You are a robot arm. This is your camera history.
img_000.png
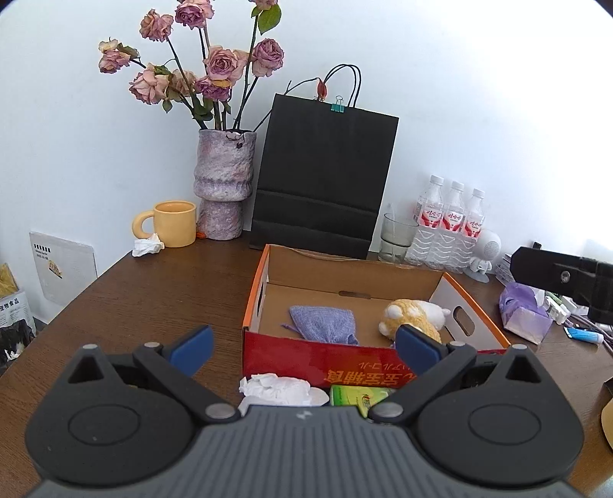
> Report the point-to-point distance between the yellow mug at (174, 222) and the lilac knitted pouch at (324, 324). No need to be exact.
About 37 centimetres.
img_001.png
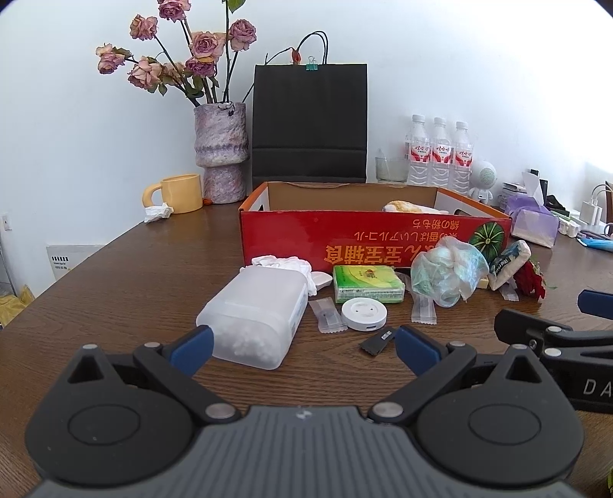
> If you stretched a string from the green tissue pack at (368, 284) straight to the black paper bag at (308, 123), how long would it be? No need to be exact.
About 45 centimetres.
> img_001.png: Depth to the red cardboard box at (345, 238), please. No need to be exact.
About 30 centimetres.
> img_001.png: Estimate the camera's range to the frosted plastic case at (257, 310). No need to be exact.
About 19 centimetres.
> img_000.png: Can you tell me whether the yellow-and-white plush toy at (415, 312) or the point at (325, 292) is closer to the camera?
The yellow-and-white plush toy at (415, 312).
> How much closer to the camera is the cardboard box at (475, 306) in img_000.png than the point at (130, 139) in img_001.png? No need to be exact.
31 centimetres.
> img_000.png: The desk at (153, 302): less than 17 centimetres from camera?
No.
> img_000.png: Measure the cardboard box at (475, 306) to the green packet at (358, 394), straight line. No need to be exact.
About 24 centimetres.
